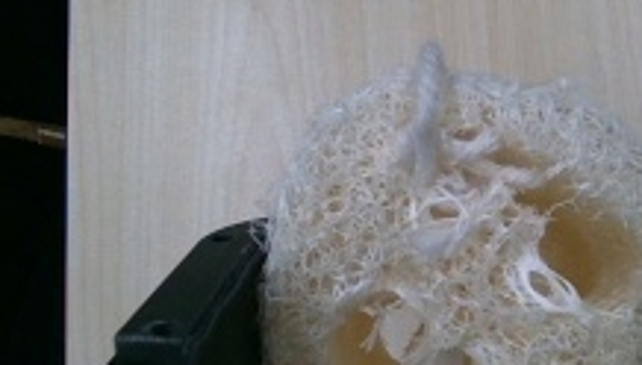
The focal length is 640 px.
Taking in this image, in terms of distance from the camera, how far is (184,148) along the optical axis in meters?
0.23

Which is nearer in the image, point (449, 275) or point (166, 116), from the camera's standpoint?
point (449, 275)

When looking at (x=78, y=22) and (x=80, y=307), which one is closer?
(x=80, y=307)

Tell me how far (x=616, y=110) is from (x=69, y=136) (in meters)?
0.19

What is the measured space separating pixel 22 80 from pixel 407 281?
1.141 feet

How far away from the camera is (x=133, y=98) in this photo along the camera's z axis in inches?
9.26

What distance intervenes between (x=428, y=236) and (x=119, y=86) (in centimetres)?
19.1

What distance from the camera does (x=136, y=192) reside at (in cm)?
22.8

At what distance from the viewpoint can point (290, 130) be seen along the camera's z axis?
22.1 cm

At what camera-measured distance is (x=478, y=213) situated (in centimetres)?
6.9

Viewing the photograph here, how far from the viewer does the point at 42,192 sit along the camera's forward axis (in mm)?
360

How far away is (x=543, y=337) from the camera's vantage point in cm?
6.7

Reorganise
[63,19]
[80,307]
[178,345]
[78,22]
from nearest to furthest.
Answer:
[178,345]
[80,307]
[78,22]
[63,19]

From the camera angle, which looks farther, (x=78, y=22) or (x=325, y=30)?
(x=78, y=22)

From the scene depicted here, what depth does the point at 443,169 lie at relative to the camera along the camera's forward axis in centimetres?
7.0

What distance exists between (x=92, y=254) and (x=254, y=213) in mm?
57

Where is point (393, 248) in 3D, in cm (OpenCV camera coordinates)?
(0.8, 0.7, 7.0)

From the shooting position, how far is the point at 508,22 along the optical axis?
0.21m

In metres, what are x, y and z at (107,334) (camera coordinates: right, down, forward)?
(-0.069, 0.050, 0.220)

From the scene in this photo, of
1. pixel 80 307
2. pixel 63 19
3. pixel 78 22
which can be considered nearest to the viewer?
pixel 80 307

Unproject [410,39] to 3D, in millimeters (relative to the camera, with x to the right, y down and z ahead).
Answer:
(31, -48, 217)

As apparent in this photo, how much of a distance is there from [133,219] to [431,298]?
0.17m
